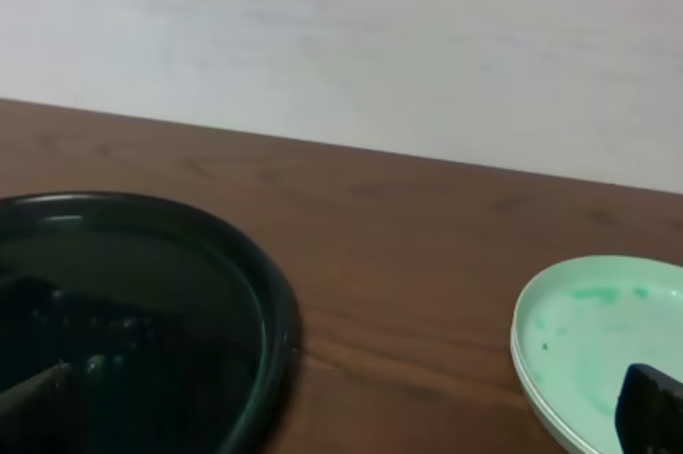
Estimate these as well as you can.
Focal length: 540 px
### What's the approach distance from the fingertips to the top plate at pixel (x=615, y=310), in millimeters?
233

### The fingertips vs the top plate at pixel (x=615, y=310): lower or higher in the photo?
lower

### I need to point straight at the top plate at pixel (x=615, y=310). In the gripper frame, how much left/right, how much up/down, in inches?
right by 7.2 / down by 5.5

